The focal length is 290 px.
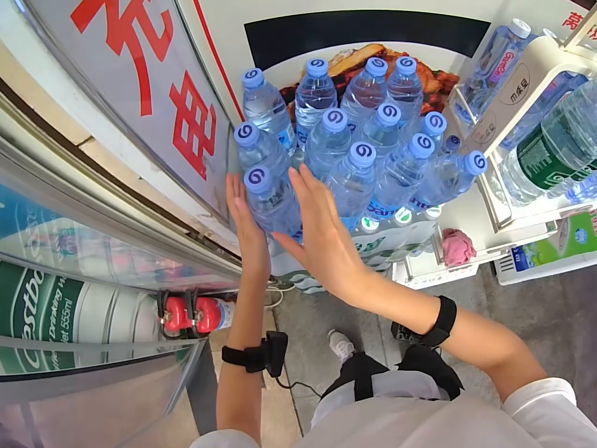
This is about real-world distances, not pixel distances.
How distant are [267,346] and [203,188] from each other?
0.773 ft

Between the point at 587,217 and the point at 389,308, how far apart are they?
2.922 feet

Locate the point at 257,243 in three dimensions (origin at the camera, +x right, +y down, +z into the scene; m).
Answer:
(-0.056, 0.026, 0.389)

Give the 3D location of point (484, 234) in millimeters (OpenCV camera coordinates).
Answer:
(505, 24, 676)

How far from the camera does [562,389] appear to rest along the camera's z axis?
0.511ft

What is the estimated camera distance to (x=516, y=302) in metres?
1.29

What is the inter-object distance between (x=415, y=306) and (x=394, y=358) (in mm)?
1175

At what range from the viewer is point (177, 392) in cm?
125.1

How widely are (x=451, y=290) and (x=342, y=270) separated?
4.295ft

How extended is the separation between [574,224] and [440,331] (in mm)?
869

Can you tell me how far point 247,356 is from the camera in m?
0.37

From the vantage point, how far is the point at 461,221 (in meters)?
0.70

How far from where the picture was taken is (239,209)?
0.38 meters

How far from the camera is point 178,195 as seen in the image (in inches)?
12.56

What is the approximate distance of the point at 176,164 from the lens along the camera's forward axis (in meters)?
0.28

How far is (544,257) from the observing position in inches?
34.01

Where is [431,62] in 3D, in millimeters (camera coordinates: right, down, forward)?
(211, -282, 400)
